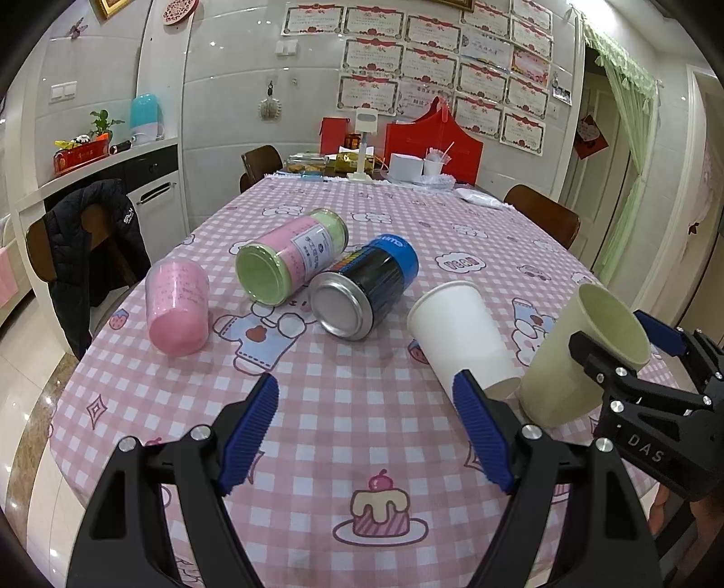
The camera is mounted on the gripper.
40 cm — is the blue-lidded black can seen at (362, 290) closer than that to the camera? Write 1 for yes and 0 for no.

1

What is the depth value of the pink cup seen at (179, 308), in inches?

About 7.2 in from the camera.

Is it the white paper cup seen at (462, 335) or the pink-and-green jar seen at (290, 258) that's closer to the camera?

The white paper cup is in front.

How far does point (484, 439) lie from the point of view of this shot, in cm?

Approximately 7.8 cm.

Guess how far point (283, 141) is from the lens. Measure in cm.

That's 115.2 cm.

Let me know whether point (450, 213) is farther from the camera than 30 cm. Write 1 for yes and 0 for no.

1

